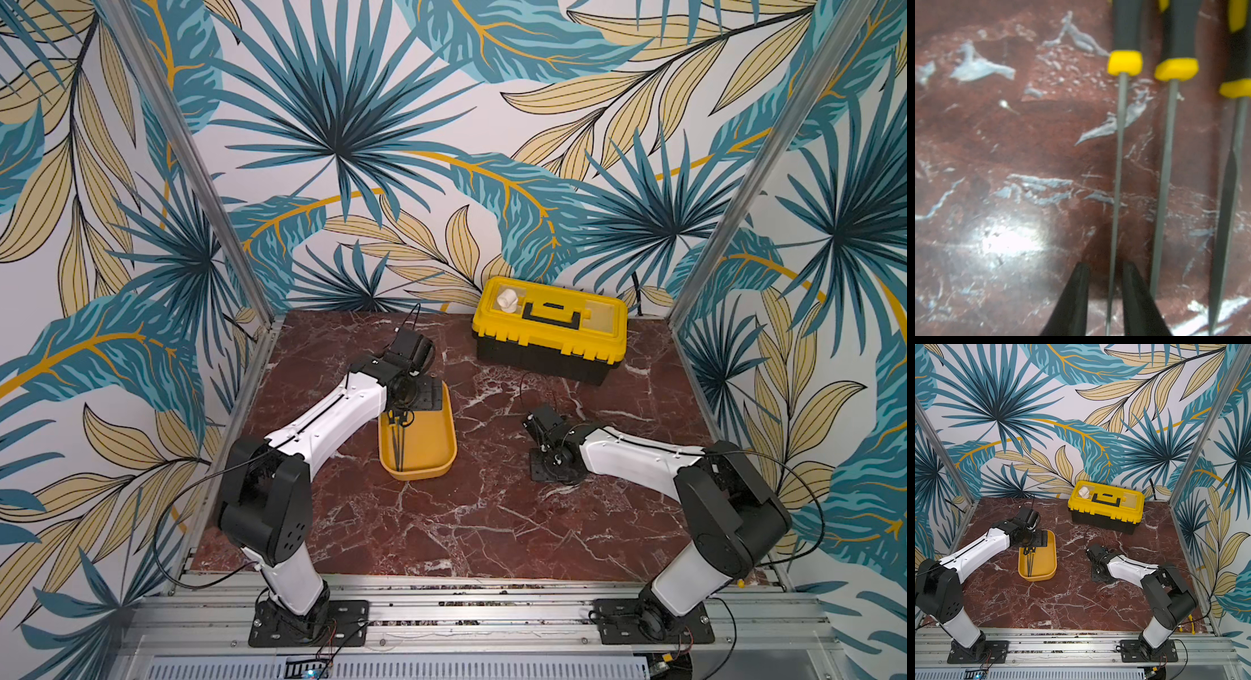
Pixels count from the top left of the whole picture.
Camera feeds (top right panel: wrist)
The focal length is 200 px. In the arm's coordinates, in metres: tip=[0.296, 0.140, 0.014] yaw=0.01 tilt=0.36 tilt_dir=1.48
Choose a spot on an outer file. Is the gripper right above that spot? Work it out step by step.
Outer file: pixel (1119, 157)
Where the gripper would land: (1105, 267)
Error right in the picture ≈ 0.007 m
Error up in the picture ≈ 0.052 m
Picture right, in the arm's axes = (cos(yaw), sin(yaw)) = (cos(0.01), sin(0.01)) = (1.000, 0.010)
Picture up, in the arm's axes = (-sin(yaw), cos(yaw)) = (-0.010, 1.000)
Move = error right × picture right + error up × picture up = 0.007 × (1.000, 0.010) + 0.052 × (-0.010, 1.000) = (0.006, 0.052) m
Target = tip + move = (0.296, 0.140) + (0.006, 0.052) = (0.302, 0.192) m
Distance to move = √(0.006² + 0.052²) = 0.052 m
Lined up (within 0.02 m)? 0.052 ≥ 0.02, so no
